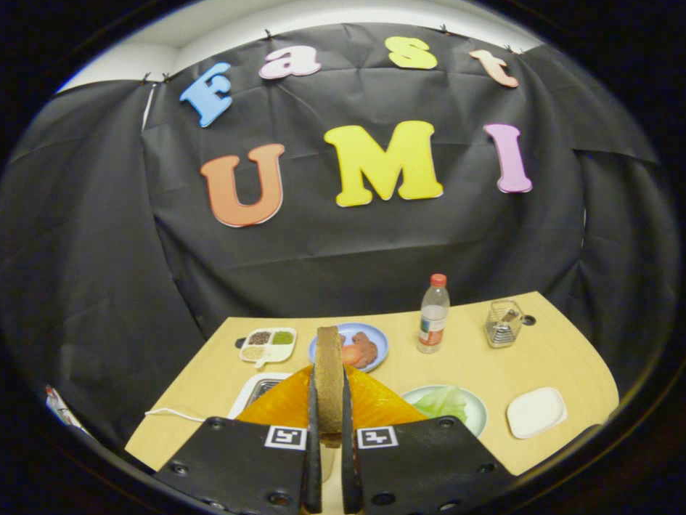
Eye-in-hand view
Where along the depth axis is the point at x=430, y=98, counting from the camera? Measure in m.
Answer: Approx. 0.590 m.
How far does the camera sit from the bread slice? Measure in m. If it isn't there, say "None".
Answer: Approx. 0.115 m.
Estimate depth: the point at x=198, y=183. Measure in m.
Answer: Approx. 0.713 m.
